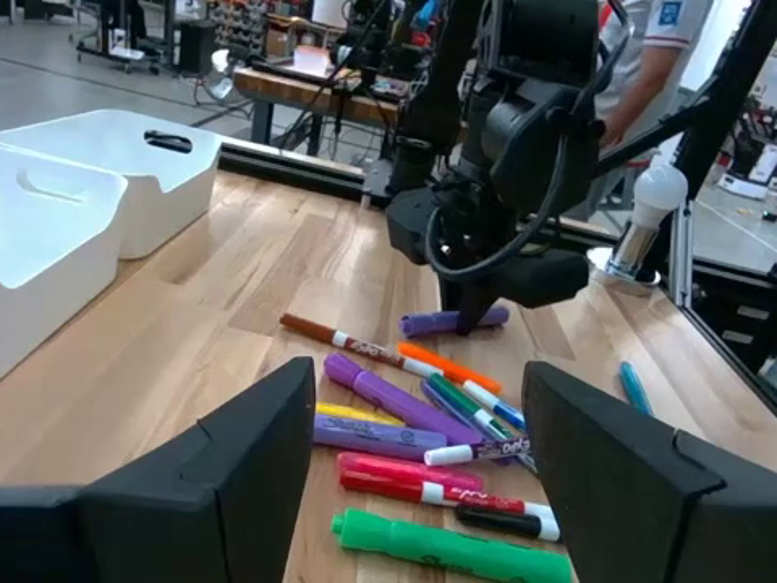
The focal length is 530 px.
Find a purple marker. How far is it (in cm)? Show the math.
Pixel: (366, 382)
Opposite edges: (326, 362), (469, 443)
Size in pixels = √((469 - 326)² + (443 - 362)²) = 164 px
Real size ≈ 11.3 cm
Depth = focal length × real size / size in pixels = 530 × 11.3 / 164 = 36.5 cm
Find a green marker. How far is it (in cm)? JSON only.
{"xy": [455, 544], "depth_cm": 25.7}
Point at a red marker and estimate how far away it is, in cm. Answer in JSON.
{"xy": [428, 493], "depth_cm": 28.9}
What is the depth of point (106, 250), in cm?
39.8
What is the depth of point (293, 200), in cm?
70.1
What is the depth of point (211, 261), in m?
0.50
